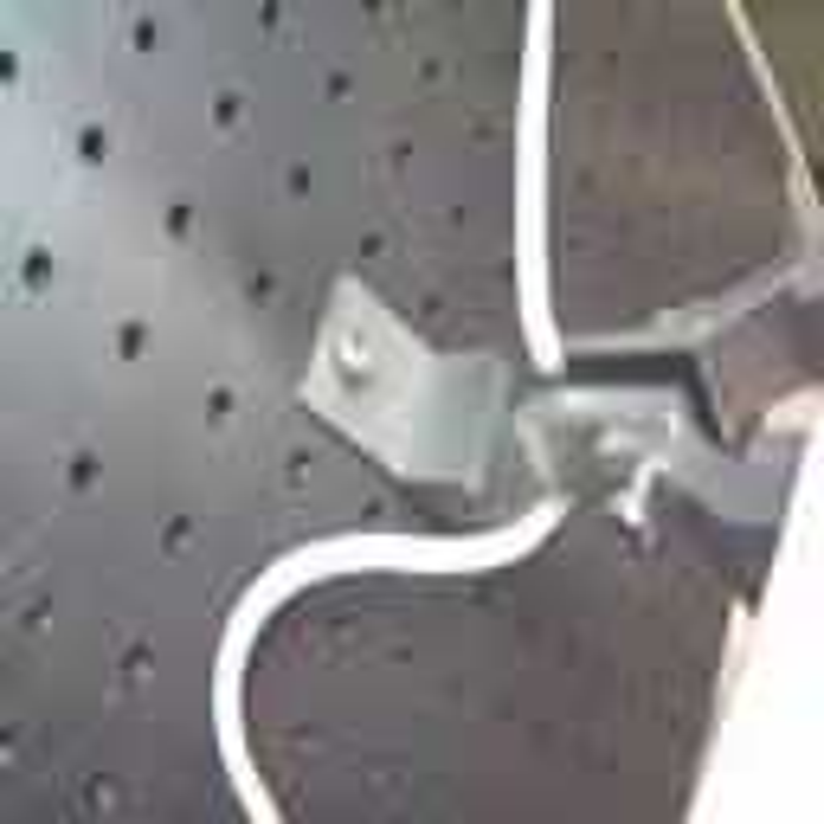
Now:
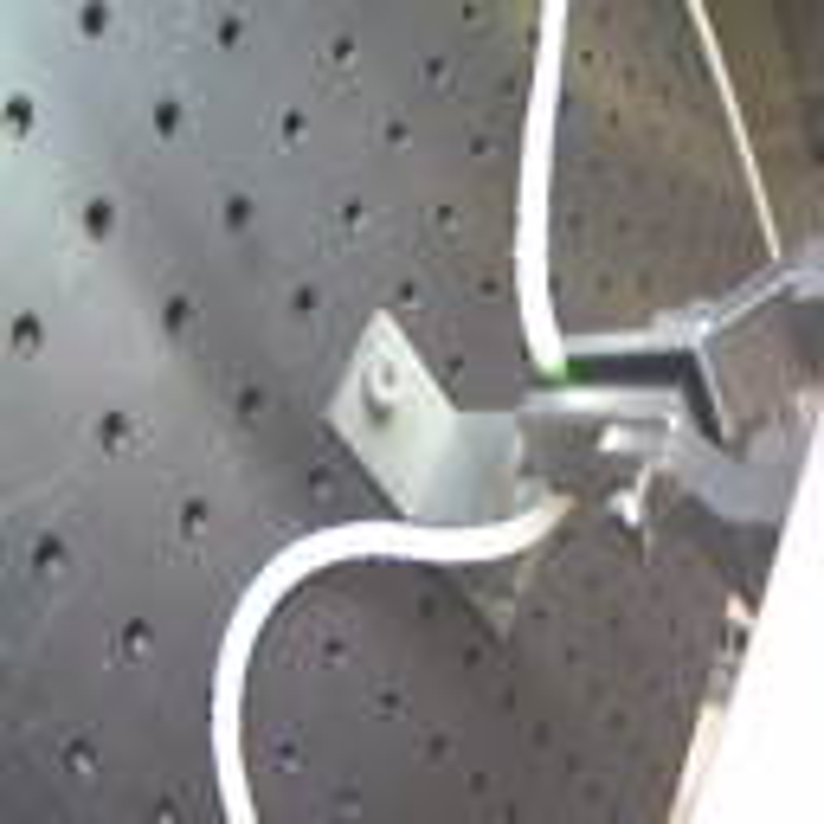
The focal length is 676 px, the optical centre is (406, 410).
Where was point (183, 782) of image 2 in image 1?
[203, 788]
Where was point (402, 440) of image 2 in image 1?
[383, 400]
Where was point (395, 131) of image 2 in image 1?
[339, 83]
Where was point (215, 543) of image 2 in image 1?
[202, 554]
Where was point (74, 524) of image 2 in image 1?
[59, 575]
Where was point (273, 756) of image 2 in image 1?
[290, 742]
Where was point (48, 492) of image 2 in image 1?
[29, 551]
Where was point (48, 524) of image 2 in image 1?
[35, 581]
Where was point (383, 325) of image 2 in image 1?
[348, 288]
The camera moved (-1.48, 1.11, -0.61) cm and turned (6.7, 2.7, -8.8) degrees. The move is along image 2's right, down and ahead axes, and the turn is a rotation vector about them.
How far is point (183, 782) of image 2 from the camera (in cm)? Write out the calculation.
In image 1: (203, 788)
Lens distortion: too large to triangulate
Depth by eye ≈ 14.6 cm
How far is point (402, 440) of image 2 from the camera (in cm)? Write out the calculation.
In image 1: (383, 400)
Lens distortion: small
Corrected for the turn = (383, 400) rotated by (-6.7, -2.7, 8.8) degrees = (347, 473)
Parallax in x = 347 − 402 = -55 px
Pixels from centre = 347 − 406 = -59 px
Depth = (focal length × move right − pixels from centre × move ahead) ÷ parallax = (676 × (-1.48) − (-59) × (-0.61)) ÷ (-55) = (-1000.48 − 35.99) ÷ (-55) = -1036.47 ÷ (-55) = 18.8 cm
